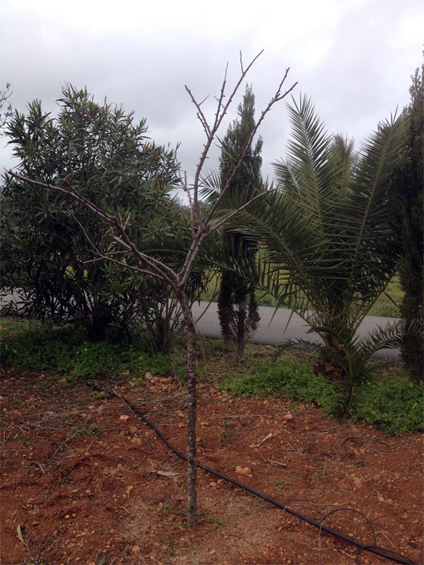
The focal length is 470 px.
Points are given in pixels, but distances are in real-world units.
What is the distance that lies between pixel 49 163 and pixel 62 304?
1.70 metres

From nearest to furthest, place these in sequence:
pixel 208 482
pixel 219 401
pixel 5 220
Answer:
pixel 208 482 → pixel 219 401 → pixel 5 220

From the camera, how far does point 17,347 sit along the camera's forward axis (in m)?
5.80

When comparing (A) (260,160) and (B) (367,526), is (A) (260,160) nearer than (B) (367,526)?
No

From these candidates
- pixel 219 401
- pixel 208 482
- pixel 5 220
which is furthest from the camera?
pixel 5 220

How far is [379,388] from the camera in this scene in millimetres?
4254

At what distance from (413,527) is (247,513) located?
0.93 m

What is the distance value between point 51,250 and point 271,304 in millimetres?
7332

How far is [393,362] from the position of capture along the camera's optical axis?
523 centimetres

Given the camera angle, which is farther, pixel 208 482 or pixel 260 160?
pixel 260 160

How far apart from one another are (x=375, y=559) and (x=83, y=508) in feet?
5.42

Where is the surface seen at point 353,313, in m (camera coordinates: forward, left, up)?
(4.71, -1.43, -0.31)

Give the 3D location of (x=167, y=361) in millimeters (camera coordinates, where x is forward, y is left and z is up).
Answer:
(5605, 541, -958)

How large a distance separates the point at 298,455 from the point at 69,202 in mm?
3649

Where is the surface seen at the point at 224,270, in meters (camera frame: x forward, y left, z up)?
(4.92, -0.13, 0.12)

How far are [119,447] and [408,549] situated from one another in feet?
6.77

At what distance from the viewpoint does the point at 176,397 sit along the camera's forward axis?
4.64 meters

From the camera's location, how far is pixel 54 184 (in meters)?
5.41

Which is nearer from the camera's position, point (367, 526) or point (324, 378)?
point (367, 526)

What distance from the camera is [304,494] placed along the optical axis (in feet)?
9.72

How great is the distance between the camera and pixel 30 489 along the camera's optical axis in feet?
9.84

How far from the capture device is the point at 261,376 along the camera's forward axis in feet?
16.0

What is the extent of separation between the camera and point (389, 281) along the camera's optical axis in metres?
4.77
